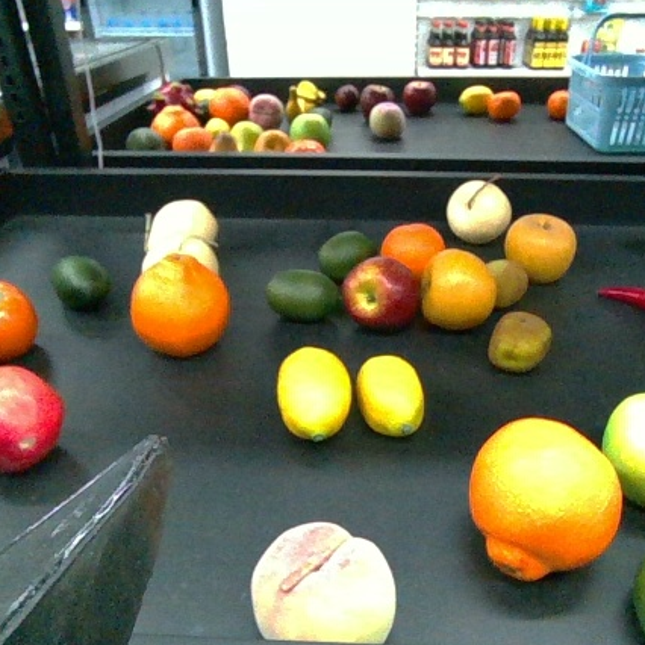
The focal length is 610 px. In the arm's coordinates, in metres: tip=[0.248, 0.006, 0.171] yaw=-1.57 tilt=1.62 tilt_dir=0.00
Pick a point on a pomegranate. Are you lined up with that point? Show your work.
Pomegranate: at (6, 417)
Where the gripper would land if lowered vertically: below the picture
Offset right in the picture ≈ -0.282 m
Offset up in the picture ≈ 0.289 m
Picture right, in the arm's axes = (cos(yaw), sin(yaw)) = (cos(-1.57), sin(-1.57)) = (0.001, -1.000)
Picture up, in the arm's axes = (-sin(yaw), cos(yaw)) = (1.000, 0.001)
Move = offset right × picture right + offset up × picture up = -0.282 × (0.001, -1.000) + 0.289 × (1.000, 0.001) = (0.289, 0.282) m
Target = tip + move = (0.248, 0.006) + (0.289, 0.282) = (0.537, 0.288) m
Distance to move = √(0.289² + 0.282²) = 0.404 m
Lined up (within 0.02 m)? 0.404 ≥ 0.02, so no
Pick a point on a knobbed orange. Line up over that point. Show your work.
Knobbed orange: at (544, 494)
Where the gripper would land if lowered vertically: below the picture
Offset right in the picture ≈ 0.098 m
Offset up in the picture ≈ 0.200 m
Picture right, in the arm's axes = (cos(yaw), sin(yaw)) = (cos(-1.57), sin(-1.57)) = (0.001, -1.000)
Picture up, in the arm's axes = (-sin(yaw), cos(yaw)) = (1.000, 0.001)
Move = offset right × picture right + offset up × picture up = 0.098 × (0.001, -1.000) + 0.200 × (1.000, 0.001) = (0.200, -0.098) m
Target = tip + move = (0.248, 0.006) + (0.200, -0.098) = (0.448, -0.092) m
Distance to move = √(0.200² + (-0.098)²) = 0.223 m
Lined up to begin with (within 0.02 m)? 0.223 ≥ 0.02, so no
